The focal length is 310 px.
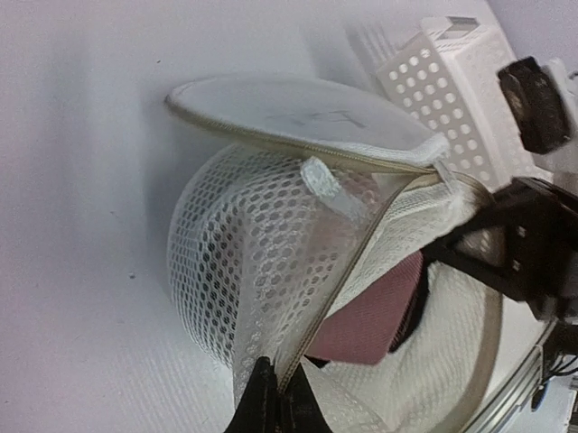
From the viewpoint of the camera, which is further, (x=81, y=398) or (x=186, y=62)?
(x=186, y=62)

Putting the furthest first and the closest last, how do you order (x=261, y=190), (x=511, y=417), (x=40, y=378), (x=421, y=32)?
(x=511, y=417) → (x=421, y=32) → (x=40, y=378) → (x=261, y=190)

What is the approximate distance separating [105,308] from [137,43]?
0.196m

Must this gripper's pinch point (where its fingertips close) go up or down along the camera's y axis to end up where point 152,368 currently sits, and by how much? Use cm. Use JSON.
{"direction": "down", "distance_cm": 5.3}

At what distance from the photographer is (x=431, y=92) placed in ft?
0.782

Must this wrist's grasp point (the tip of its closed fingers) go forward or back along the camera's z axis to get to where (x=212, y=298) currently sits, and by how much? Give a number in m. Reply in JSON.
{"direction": "forward", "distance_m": 0.028}

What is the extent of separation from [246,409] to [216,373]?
0.150 meters

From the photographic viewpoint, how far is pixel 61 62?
173 mm

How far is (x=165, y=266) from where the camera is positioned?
190 mm

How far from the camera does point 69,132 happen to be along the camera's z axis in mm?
174

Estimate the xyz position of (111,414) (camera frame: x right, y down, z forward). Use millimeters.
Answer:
(-118, 141, 159)

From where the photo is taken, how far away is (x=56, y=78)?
0.562 feet

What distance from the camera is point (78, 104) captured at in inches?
6.98

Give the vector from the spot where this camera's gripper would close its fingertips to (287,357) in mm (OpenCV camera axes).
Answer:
(3, -12, -14)

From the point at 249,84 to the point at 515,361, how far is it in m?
0.529

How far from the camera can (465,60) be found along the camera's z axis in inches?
13.63

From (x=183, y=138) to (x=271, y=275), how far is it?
145 mm

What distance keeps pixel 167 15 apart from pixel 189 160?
0.132 m

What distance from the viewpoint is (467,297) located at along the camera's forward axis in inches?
6.75

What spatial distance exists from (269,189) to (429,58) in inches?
8.14

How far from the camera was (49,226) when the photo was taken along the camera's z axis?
162mm

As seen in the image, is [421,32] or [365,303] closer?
[365,303]

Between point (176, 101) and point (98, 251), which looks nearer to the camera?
point (98, 251)

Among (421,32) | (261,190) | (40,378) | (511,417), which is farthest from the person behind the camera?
(511,417)

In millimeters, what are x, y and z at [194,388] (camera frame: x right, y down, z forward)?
(-60, 123, 185)

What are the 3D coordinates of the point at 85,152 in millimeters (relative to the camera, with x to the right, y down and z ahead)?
(-133, -40, 177)

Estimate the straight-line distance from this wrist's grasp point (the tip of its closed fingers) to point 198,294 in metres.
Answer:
0.052
